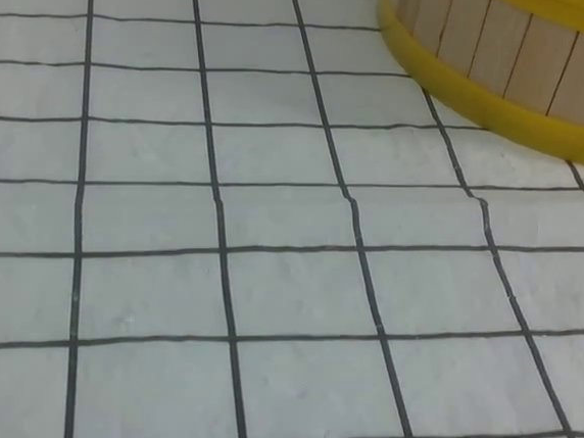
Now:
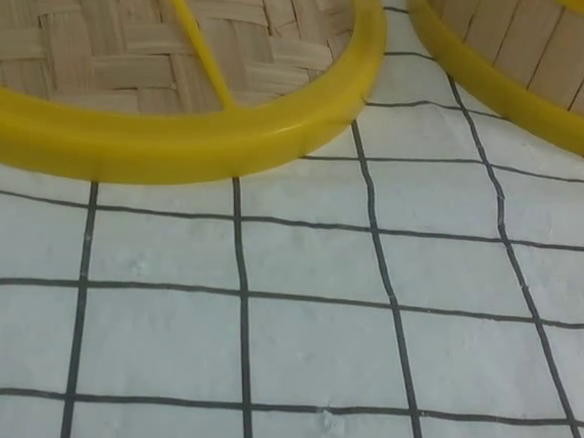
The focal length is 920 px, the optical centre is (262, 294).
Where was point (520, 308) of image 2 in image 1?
[508, 322]
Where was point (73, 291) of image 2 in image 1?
[63, 350]
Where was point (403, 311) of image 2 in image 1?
[391, 341]
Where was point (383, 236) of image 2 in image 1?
[370, 255]
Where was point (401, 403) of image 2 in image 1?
[396, 431]
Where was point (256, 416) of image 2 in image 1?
out of view
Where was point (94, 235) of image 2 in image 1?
[81, 287]
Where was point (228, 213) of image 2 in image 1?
[212, 252]
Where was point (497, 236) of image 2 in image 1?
[484, 243]
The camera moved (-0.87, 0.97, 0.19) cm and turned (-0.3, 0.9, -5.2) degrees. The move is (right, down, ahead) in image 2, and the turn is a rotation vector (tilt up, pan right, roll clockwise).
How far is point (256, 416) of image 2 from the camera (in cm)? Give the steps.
Same point in image 1: out of view, so can't triangulate
Depth ≈ 25.8 cm
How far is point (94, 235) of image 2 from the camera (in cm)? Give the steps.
Same point in image 1: (81, 287)
Lens distortion: small
With the camera's turn undone = (81, 287) rotated by (0.3, -0.9, 5.2) degrees = (68, 265)
Parallax in y = 265 - 235 = 30 px
Pixels from centre = 265 - 294 = -29 px
Depth = (focal length · move down - pixels from centre · move ahead) / parallax = (920 · 0.97 - (-29) · 0.19) / 30 = (892.4 - (-5.51)) / 30 = 897.91 / 30 = 29.9 cm
